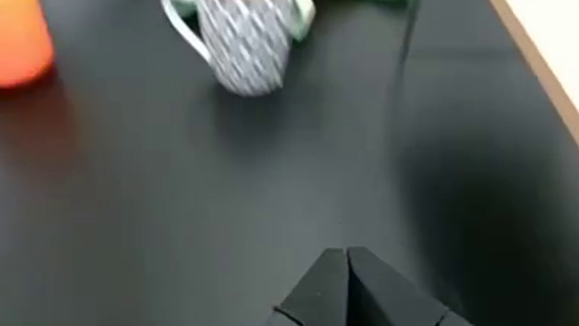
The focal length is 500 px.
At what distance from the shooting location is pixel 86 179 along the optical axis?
0.389m

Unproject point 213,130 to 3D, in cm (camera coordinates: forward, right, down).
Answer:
(43.3, -6.6, -2.8)

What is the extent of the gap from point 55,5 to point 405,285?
23.64 inches

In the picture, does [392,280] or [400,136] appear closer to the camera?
[392,280]

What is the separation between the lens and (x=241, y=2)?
0.393 meters

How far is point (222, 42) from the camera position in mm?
428

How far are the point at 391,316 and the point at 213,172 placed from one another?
0.337 metres

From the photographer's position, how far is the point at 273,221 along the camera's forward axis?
1.205 ft

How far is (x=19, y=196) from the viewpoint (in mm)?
377

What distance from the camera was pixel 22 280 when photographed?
32.6 centimetres

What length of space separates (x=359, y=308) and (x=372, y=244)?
279 millimetres

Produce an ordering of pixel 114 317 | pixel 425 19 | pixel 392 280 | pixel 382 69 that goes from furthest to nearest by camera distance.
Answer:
pixel 425 19
pixel 382 69
pixel 114 317
pixel 392 280

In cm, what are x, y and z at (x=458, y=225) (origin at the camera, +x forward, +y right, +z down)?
(36.8, 12.7, 4.7)

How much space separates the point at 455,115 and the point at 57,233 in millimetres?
349

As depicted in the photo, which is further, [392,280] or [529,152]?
[529,152]

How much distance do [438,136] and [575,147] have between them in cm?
12.0

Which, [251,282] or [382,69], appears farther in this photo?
[382,69]

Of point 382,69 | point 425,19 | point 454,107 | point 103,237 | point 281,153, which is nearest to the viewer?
point 103,237

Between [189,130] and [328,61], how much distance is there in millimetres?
166

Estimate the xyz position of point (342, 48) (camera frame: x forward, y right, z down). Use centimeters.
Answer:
(52.6, 5.6, -12.0)

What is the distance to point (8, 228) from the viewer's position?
35.5 cm

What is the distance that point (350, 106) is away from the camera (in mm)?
461

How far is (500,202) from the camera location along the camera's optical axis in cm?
38.5
